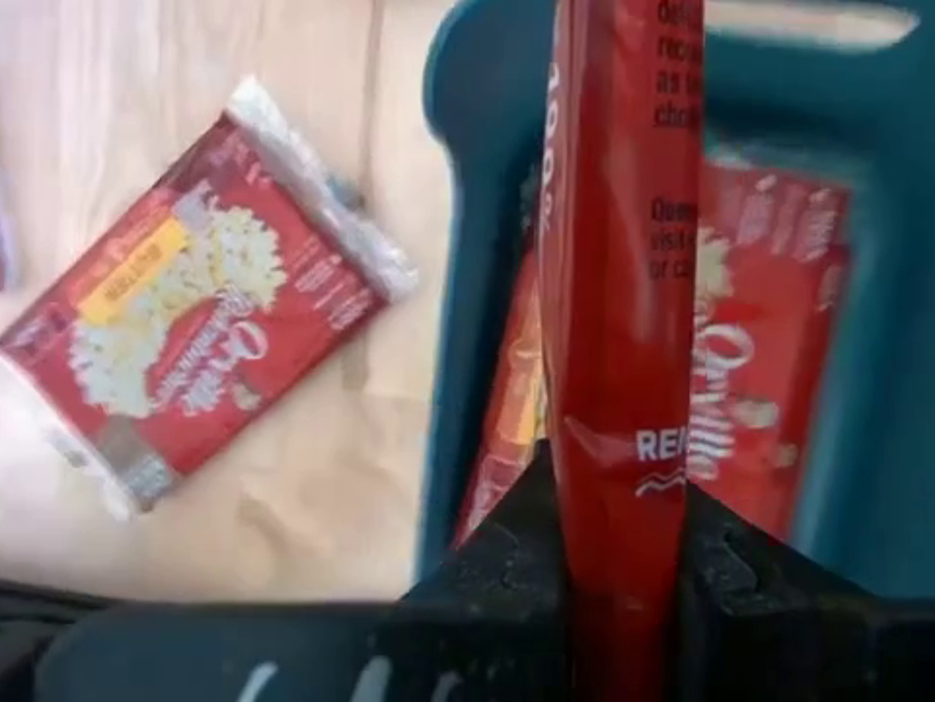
Q1. Taking depth into account, what's the distance between the yellow butter label at 150,256 and the red popcorn bag at 232,279?
A1. approx. 37 millimeters

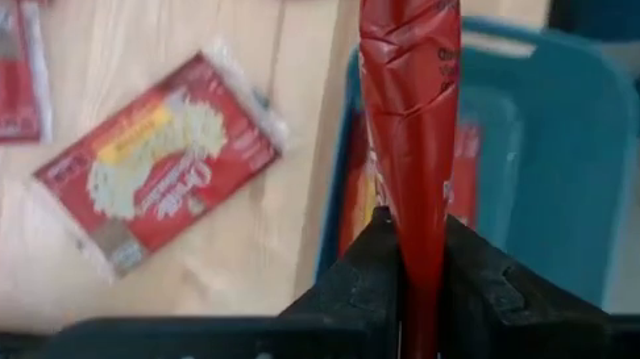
Q2. Taking depth into account, what's the distance between the red popcorn bag at 146,174 and the teal basket at 549,103?
A2. approx. 319 millimeters

